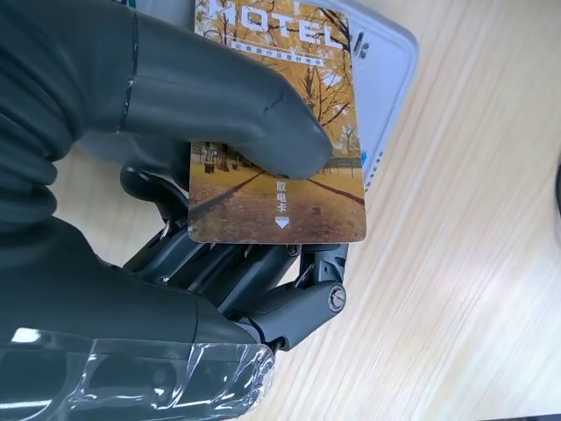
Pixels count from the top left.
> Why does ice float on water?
Ice floats because it is less dense than liquid water.
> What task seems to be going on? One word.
Grasping
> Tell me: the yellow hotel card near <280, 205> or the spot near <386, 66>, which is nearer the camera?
the yellow hotel card
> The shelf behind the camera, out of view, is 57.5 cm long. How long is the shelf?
57.5 cm
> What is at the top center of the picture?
It is a hotel card with a picture of autumn trees on it.
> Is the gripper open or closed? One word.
Closed
